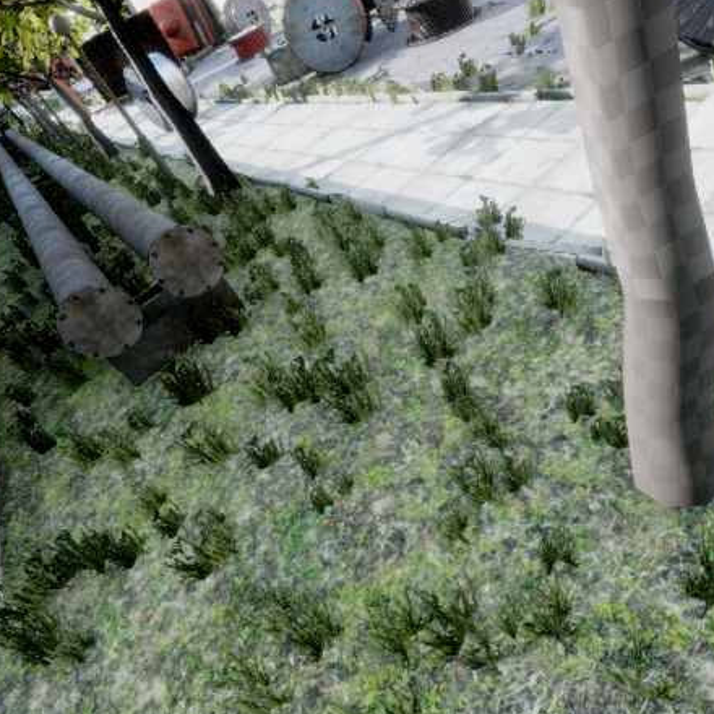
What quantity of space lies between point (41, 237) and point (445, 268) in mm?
6131

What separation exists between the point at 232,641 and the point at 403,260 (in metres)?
4.07

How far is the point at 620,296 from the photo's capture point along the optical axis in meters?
3.94

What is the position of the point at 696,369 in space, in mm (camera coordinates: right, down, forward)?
(1551, 56, 2185)

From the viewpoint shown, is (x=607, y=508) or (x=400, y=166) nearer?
(x=607, y=508)

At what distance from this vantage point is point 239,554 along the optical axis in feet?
12.9

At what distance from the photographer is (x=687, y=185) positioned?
1.71 meters

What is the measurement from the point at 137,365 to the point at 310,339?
2.33m

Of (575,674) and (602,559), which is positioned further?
(602,559)

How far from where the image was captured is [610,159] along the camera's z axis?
1662 mm

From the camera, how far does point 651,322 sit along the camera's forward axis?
209 centimetres

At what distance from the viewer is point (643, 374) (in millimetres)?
2309

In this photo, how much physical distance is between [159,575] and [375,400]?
83.8 inches

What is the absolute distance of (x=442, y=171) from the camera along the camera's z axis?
718 centimetres

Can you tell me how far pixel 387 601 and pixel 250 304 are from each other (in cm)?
465

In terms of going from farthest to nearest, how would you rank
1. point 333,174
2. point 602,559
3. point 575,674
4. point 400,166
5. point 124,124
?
point 124,124, point 333,174, point 400,166, point 602,559, point 575,674

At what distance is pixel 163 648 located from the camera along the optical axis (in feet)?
12.0

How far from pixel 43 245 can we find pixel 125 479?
424cm

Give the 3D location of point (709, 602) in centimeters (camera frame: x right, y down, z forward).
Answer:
(159, 111, 213)

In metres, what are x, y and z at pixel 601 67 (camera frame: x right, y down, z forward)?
(0.70, -0.83, 1.43)

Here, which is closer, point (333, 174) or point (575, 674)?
point (575, 674)

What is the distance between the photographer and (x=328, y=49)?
14131 millimetres

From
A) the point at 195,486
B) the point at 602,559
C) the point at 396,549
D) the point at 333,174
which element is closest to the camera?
the point at 602,559
